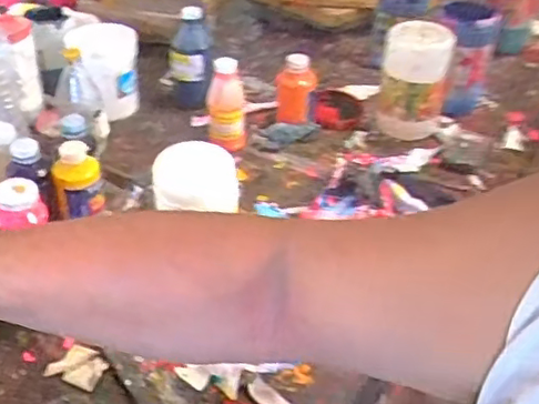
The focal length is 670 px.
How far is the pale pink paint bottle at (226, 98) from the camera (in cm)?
102.9
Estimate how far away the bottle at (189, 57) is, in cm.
113.2
